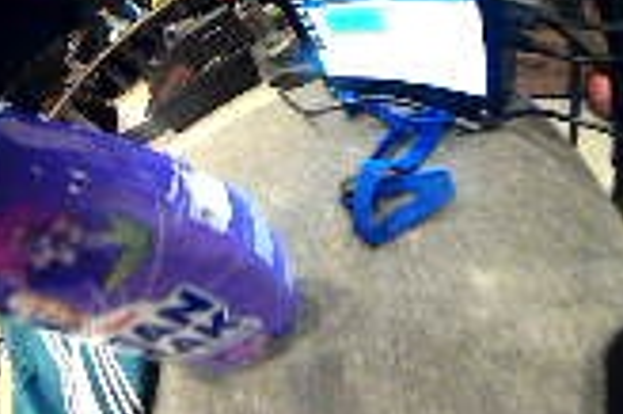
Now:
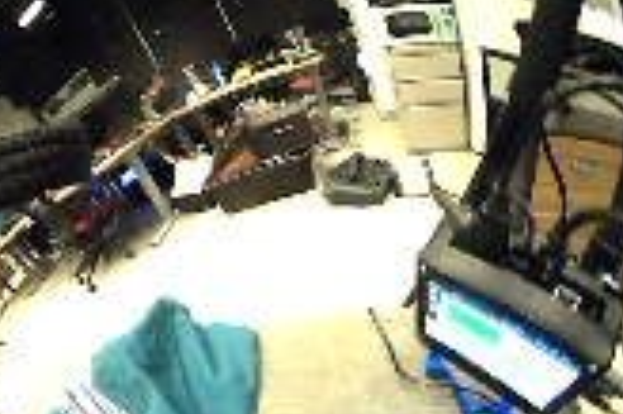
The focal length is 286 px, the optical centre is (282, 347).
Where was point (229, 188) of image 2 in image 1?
[173, 106]
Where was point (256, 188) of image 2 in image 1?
[199, 97]
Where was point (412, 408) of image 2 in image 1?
[332, 150]
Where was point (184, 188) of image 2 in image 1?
[129, 122]
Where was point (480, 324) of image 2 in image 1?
[359, 15]
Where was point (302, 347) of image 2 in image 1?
[216, 149]
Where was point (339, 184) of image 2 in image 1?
[284, 70]
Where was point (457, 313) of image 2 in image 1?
[336, 19]
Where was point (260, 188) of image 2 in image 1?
[203, 96]
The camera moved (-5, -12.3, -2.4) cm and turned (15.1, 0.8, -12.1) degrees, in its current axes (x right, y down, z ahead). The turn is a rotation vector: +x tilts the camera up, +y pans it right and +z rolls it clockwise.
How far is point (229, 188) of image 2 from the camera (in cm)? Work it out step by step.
In image 1: (173, 106)
Lens distortion: too large to triangulate
Estimated depth ≈ 137.3 cm
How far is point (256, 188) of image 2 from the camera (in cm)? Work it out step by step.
In image 1: (199, 97)
Lens distortion: too large to triangulate
Estimated depth ≈ 136.9 cm
